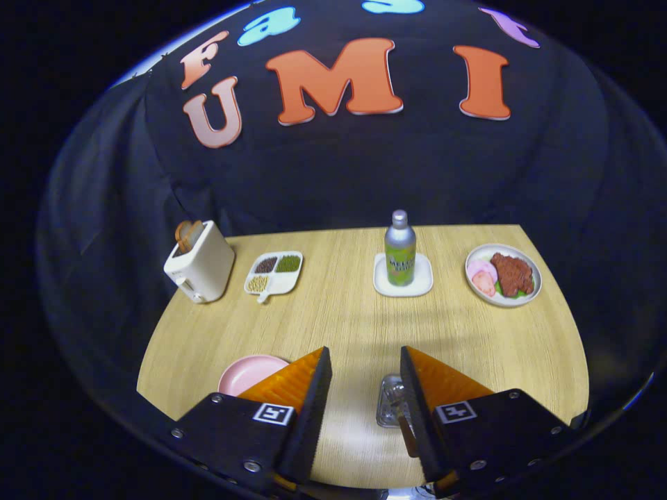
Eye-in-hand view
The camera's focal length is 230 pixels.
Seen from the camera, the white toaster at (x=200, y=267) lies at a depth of 50.0 cm.
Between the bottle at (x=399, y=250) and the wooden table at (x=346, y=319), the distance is 19.1 cm.
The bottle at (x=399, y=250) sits 38.6 cm from the camera.
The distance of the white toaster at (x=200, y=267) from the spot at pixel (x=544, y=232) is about 108.0 cm.
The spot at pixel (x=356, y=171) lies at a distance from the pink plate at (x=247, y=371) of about 64.1 cm.
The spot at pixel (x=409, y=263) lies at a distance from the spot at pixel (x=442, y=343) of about 18.3 cm.
